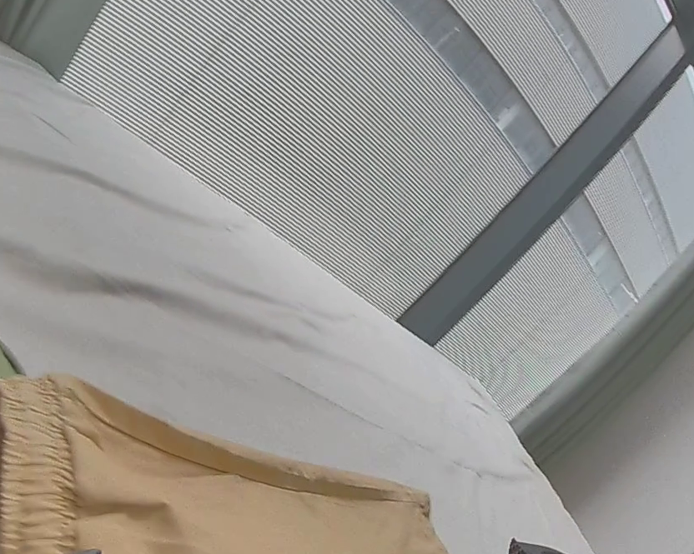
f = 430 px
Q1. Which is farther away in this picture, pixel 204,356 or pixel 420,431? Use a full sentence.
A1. Of pixel 204,356 and pixel 420,431, the more remote from the camera is pixel 420,431.

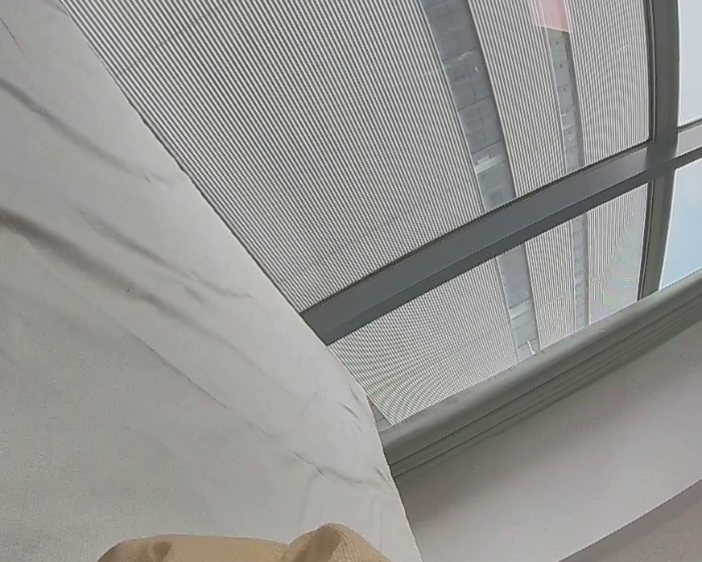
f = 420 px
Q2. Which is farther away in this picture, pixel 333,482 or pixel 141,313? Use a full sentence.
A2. Of pixel 333,482 and pixel 141,313, the more remote from the camera is pixel 333,482.

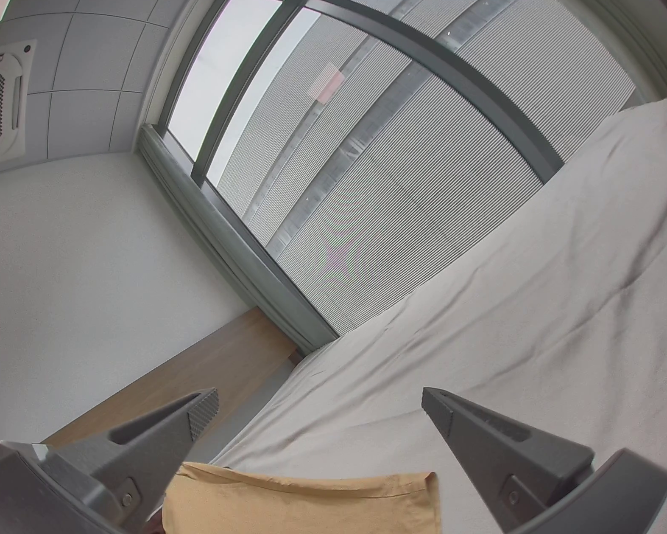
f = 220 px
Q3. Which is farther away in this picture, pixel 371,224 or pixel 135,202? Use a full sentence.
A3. Of pixel 371,224 and pixel 135,202, the more remote from the camera is pixel 135,202.

